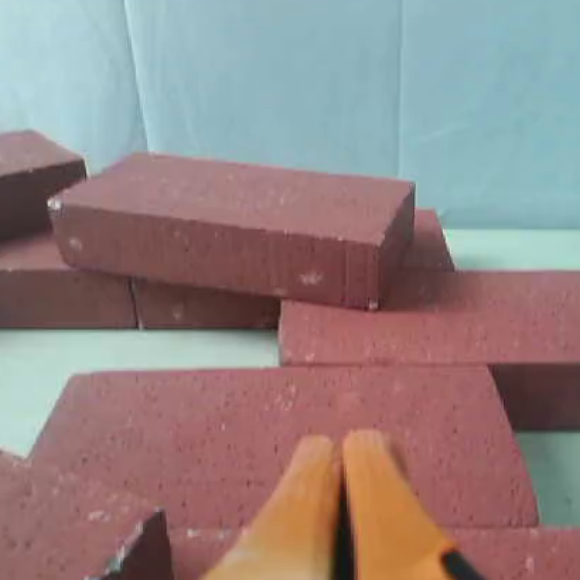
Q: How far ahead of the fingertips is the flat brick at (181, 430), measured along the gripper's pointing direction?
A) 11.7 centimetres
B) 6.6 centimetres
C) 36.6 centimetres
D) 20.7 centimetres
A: D)
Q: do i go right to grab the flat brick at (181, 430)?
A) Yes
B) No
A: B)
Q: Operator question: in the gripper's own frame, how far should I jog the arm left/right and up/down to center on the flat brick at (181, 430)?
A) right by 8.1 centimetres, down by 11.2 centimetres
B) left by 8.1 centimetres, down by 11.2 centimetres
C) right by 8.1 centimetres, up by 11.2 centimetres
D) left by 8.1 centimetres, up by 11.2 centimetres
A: B)
